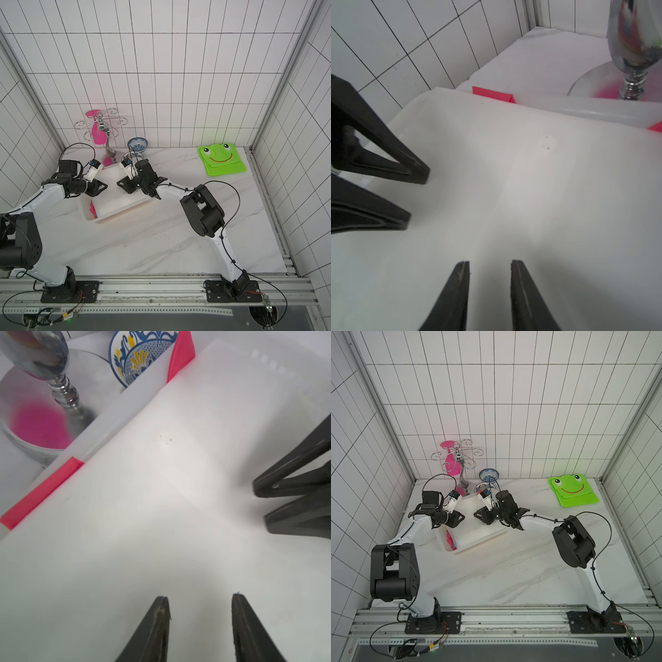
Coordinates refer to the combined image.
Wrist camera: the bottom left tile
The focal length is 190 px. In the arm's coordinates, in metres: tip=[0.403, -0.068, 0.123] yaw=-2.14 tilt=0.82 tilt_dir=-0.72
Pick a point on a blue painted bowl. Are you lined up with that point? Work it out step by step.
Blue painted bowl: pixel (139, 357)
Going straight down, the gripper lands at: (185, 593)
Offset right in the picture ≈ -0.055 m
Offset up in the picture ≈ 0.246 m
Picture right, in the arm's axes = (cos(yaw), sin(yaw)) = (cos(-2.14), sin(-2.14)) = (-0.539, -0.842)
Picture up, in the arm's axes = (-sin(yaw), cos(yaw)) = (0.842, -0.539)
Move = offset right · picture right + offset up · picture up = -0.055 · (-0.539, -0.842) + 0.246 · (0.842, -0.539) = (0.237, -0.086) m
Goal = tip + move = (0.403, -0.068) + (0.237, -0.086) = (0.640, -0.154) m
Distance to move = √(0.237² + (-0.086)²) = 0.252 m
Lined up (within 0.02 m)? 0.252 ≥ 0.02, so no
